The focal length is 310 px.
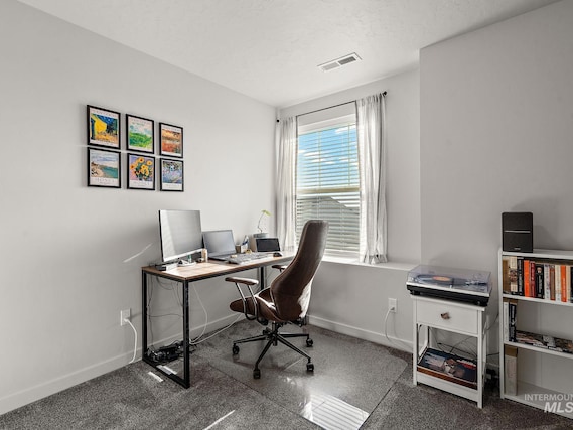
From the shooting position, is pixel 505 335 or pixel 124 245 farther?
pixel 124 245

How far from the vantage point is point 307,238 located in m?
2.29

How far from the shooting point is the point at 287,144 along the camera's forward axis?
389 cm

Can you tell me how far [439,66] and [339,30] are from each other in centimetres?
89

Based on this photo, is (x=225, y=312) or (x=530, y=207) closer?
(x=530, y=207)

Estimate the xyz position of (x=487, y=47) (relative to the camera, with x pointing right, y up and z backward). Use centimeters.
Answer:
(149, 124, -235)

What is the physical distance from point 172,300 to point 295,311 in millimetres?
1192

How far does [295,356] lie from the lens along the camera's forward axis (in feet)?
8.74

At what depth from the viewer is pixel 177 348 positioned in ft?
8.67

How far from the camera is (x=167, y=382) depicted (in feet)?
7.31

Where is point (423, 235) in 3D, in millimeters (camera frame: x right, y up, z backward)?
(1148, -169, -2648)

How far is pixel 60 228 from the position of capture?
2128mm

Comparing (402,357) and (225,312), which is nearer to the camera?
(402,357)

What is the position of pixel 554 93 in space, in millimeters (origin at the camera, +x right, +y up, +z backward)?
(1780, 812, -2128)

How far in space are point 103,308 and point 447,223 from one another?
2800 millimetres

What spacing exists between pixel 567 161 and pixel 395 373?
189 cm

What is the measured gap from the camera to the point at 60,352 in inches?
83.3

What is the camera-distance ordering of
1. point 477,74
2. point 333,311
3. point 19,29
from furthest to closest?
point 333,311 > point 477,74 > point 19,29

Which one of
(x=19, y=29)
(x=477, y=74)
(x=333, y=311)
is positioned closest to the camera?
(x=19, y=29)

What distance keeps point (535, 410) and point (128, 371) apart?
281 centimetres

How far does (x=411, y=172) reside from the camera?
305 cm

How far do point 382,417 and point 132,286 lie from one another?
207cm

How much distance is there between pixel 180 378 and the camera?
7.43 ft
